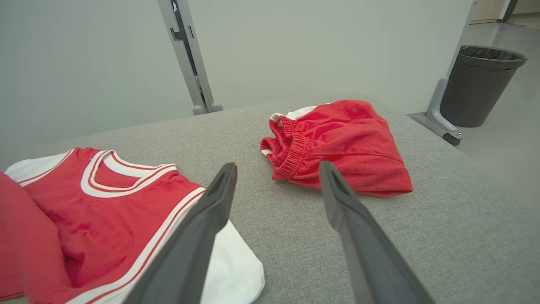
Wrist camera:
Pixel (172, 173) sits 277 mm from the camera.
The grey worktop @ (421, 237) lies at roughly 204 mm from the camera.
Measured from the camera, the closer of pixel (384, 71) and pixel (86, 252) is pixel (86, 252).
The distance from the camera to pixel (55, 254) is 186 mm.
In this image, the depth of pixel (449, 210) is roughly 223 mm.
The real-world distance between pixel (449, 210) and pixel (59, 223) is approximately 440 mm.
